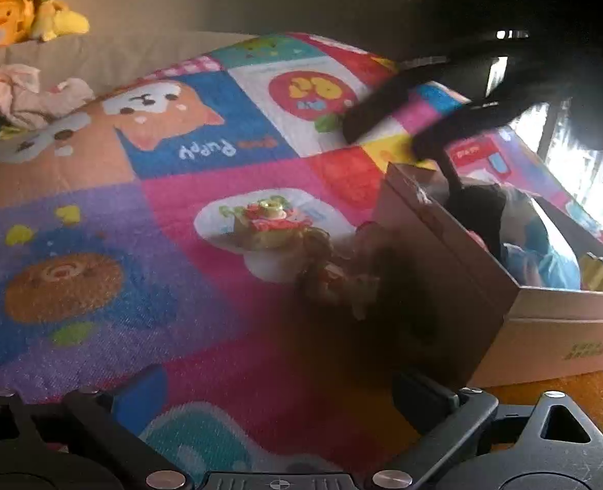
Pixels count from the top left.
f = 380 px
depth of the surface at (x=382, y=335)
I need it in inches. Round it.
9 inches

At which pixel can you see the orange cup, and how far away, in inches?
not in this picture

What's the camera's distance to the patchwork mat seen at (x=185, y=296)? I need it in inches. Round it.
9 inches

